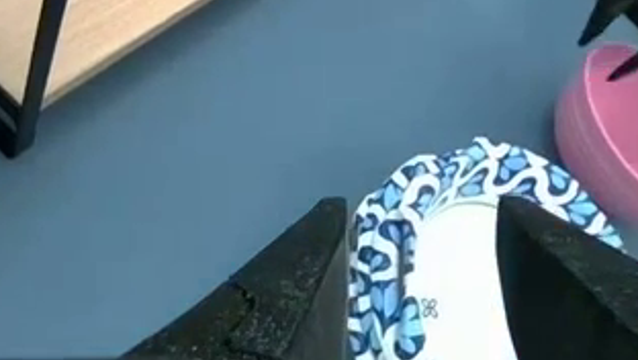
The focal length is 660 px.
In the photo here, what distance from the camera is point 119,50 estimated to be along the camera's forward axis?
34.0 cm

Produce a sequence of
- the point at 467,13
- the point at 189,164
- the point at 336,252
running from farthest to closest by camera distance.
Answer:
the point at 467,13, the point at 189,164, the point at 336,252

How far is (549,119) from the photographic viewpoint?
55.0 centimetres

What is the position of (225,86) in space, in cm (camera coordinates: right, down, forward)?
(-5.7, -5.9, 41.5)

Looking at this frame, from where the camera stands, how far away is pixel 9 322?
0.307m

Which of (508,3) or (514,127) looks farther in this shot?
(508,3)

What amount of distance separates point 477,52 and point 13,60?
0.367 metres

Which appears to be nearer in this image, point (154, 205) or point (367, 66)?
point (154, 205)

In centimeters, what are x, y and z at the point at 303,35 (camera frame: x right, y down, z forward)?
(-1.0, -10.2, 46.4)

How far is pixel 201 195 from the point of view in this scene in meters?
0.375

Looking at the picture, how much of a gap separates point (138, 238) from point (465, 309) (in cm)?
18.6

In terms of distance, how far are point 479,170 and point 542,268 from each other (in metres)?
0.314

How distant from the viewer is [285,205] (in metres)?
0.397

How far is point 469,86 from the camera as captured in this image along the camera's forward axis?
0.523 metres

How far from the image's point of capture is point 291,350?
2.47 inches

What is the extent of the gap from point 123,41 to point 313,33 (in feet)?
0.538

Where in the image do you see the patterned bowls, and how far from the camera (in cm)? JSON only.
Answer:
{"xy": [450, 291], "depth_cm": 38.7}

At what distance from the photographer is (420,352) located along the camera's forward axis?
31.1 centimetres
